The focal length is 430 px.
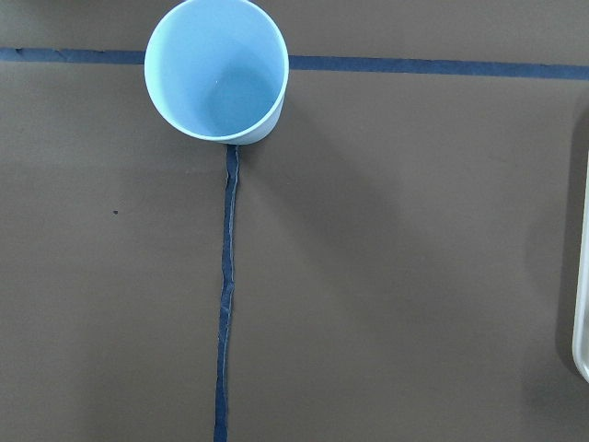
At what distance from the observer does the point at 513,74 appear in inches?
11.83

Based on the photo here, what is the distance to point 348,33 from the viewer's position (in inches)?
11.98

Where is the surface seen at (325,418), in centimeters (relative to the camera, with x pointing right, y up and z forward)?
(2.2, -14.1, 31.0)

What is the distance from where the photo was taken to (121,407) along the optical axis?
31.6 centimetres

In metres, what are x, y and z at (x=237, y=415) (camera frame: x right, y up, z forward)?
(-0.042, -0.141, 0.313)

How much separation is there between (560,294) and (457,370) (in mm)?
91

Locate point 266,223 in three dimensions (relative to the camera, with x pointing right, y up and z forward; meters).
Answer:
(-0.021, 0.000, 0.310)

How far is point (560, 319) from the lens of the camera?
0.992 feet

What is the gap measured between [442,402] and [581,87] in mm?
244

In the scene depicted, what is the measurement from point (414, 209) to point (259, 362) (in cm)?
15.7

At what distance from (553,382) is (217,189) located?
27.7 cm

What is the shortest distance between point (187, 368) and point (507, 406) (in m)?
0.232

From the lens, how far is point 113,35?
12.27 inches

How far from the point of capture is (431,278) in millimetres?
306

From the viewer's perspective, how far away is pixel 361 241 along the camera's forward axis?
1.008ft

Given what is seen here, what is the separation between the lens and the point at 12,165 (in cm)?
31.7

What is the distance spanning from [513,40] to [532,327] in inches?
7.97

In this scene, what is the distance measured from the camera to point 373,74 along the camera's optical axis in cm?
30.4
